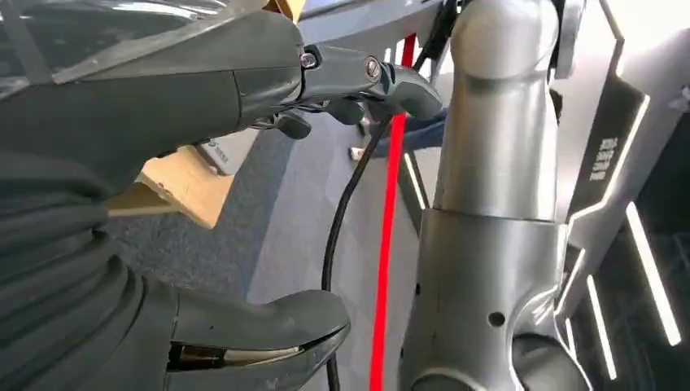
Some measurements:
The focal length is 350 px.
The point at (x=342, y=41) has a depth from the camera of 1217 mm.
